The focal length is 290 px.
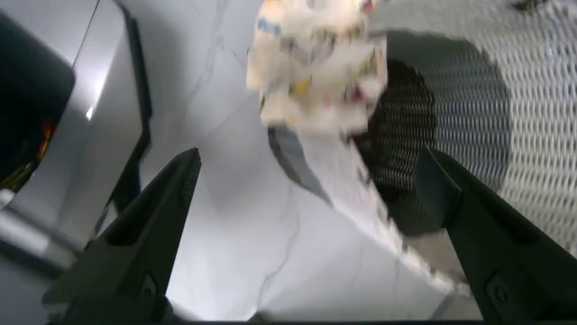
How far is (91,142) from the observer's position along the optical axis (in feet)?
1.150

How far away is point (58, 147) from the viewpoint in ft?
1.135

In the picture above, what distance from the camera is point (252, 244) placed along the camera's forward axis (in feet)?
2.389

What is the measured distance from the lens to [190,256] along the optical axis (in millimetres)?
681

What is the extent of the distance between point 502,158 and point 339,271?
0.501 meters

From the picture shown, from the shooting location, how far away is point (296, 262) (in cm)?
78.0

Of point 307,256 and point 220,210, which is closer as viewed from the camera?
point 220,210

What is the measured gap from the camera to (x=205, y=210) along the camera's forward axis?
67.2 cm

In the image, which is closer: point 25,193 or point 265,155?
point 25,193

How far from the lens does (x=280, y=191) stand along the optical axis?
72.5cm

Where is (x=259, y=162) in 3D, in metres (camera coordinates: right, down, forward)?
(-0.065, 0.000, 0.692)

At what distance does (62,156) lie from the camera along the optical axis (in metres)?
0.348

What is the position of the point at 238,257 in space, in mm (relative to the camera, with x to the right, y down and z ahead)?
(-120, 235, 723)

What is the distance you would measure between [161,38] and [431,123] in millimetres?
602

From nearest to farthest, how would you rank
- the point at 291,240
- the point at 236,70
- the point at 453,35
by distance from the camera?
the point at 453,35, the point at 236,70, the point at 291,240

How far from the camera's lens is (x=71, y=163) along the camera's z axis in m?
0.352

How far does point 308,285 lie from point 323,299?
0.238 ft

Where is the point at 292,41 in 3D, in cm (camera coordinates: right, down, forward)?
(0.4, -9.2, 22.2)

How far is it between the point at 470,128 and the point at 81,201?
26.73 inches

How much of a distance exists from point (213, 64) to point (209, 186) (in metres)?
0.266

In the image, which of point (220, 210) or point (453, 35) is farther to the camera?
point (220, 210)

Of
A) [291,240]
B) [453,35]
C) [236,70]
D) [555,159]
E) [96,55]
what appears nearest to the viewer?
[96,55]

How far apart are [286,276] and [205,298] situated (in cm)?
21.2
